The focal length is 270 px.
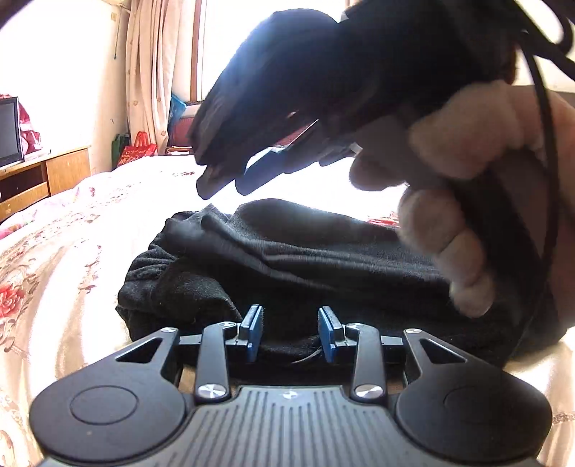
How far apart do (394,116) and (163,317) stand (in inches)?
6.70

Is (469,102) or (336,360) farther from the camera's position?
(336,360)

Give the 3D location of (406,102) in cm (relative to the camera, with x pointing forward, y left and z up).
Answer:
(6.9, -3.7, 4.6)

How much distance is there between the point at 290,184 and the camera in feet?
2.199

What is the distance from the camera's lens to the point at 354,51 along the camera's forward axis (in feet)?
0.208

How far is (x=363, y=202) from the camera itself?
0.558 metres

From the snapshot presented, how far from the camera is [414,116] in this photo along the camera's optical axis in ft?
0.231

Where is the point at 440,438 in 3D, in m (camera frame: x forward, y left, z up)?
(0.039, -0.032, -0.040)

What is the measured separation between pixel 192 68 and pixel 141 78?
484mm

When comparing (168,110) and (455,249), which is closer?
(455,249)

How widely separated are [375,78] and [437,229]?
5.4 centimetres

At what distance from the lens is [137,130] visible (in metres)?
1.882

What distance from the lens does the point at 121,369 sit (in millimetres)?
60

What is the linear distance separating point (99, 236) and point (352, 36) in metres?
0.411

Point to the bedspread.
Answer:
(54,251)

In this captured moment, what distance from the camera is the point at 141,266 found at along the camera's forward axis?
18.8cm

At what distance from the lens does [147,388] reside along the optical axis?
0.182ft

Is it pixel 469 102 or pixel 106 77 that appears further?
pixel 106 77
